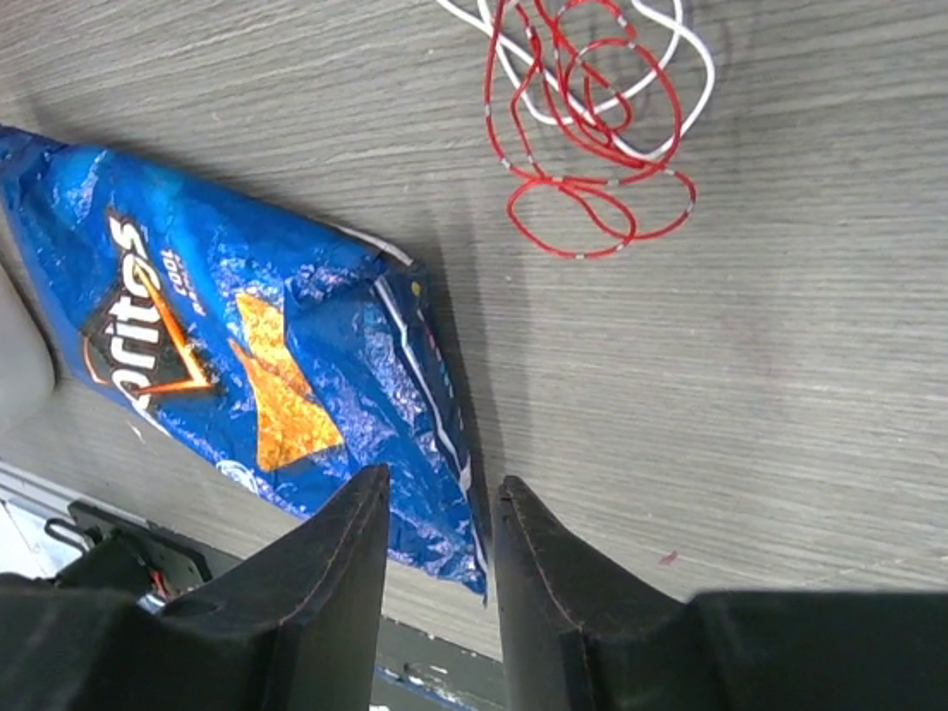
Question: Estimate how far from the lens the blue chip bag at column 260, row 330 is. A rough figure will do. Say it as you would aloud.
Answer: thirty-one centimetres

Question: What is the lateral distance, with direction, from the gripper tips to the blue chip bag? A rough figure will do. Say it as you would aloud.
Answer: left: nine centimetres

